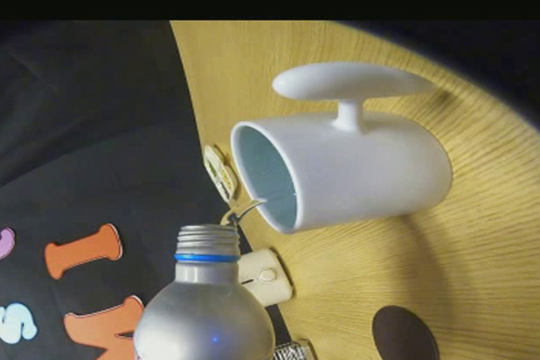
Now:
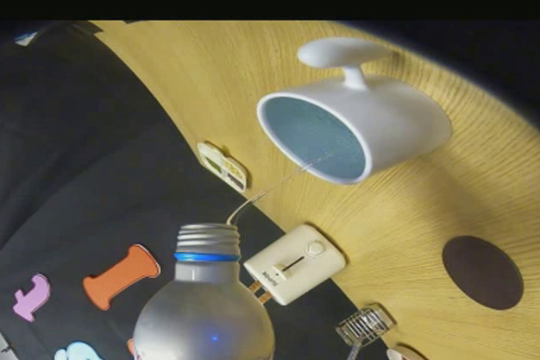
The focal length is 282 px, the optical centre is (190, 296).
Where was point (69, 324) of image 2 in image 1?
[17, 284]
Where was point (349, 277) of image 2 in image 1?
[292, 309]
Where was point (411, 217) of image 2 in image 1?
[360, 273]
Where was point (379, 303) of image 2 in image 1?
[309, 341]
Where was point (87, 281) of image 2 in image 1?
[50, 248]
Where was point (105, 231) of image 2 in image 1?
[83, 204]
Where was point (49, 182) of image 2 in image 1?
[51, 143]
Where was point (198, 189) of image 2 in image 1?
[185, 189]
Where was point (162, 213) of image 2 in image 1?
[144, 202]
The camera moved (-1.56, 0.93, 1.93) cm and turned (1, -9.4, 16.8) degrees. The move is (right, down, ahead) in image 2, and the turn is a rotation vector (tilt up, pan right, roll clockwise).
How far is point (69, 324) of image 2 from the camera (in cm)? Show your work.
Match in image 1: (17, 284)
Lens distortion: too large to triangulate
Estimated depth ≈ 102.5 cm
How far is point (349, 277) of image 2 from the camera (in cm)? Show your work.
Match in image 1: (292, 309)
Lens distortion: too large to triangulate
Estimated depth ≈ 50.3 cm
